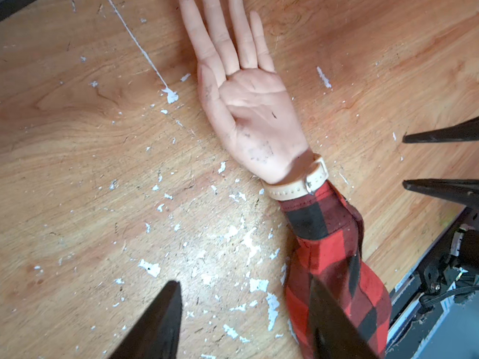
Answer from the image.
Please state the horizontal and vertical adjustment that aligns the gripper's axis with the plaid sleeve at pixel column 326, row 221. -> Right: 0.076 m, down: 0.067 m.
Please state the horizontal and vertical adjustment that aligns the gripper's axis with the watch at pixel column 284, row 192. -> Right: 0.037 m, down: 0.044 m.
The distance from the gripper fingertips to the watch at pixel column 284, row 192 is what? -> 0.136 m.
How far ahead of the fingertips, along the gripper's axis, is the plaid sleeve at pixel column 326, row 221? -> 0.113 m.
